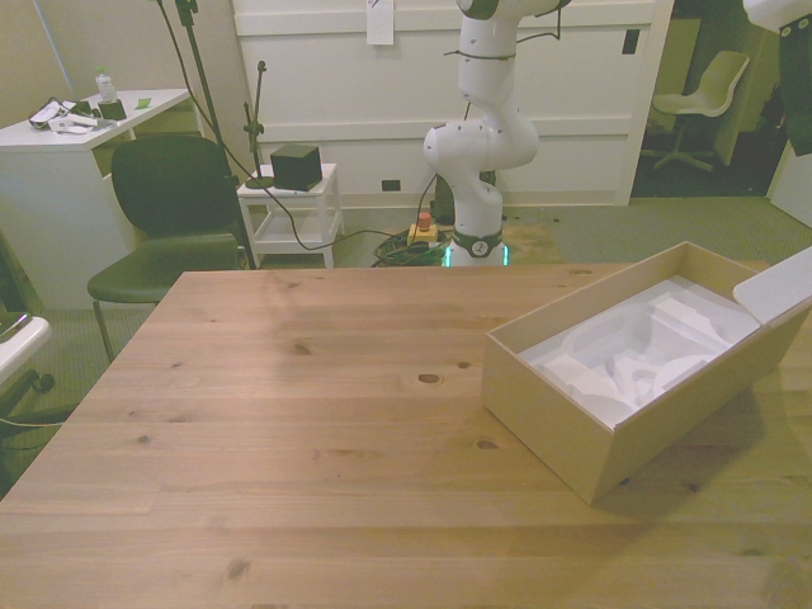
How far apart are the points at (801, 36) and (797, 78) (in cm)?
3.0
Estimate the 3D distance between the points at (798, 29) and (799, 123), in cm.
7.1
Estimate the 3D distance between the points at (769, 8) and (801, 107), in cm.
8.1
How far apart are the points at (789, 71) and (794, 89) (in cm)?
1.5
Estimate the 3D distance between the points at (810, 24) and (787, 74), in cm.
3.5
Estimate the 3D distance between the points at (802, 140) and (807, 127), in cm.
1.0
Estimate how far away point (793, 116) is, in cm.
40.5
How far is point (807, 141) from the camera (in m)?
0.40
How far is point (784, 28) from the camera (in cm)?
40.1
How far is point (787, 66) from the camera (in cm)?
40.4
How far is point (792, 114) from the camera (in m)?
0.41
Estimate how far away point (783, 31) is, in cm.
40.2
